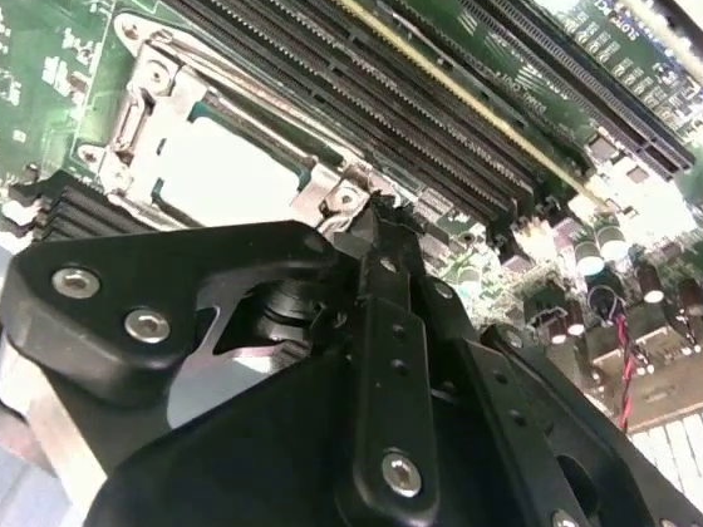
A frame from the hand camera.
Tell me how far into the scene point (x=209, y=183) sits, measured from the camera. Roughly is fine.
Maybe 17 cm.

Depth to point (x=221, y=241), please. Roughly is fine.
10 cm or so.

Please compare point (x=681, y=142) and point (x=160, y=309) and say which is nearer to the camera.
The closer one is point (x=160, y=309).

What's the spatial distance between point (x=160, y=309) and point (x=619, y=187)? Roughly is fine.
Around 14 cm.

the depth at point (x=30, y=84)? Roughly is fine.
16 cm.

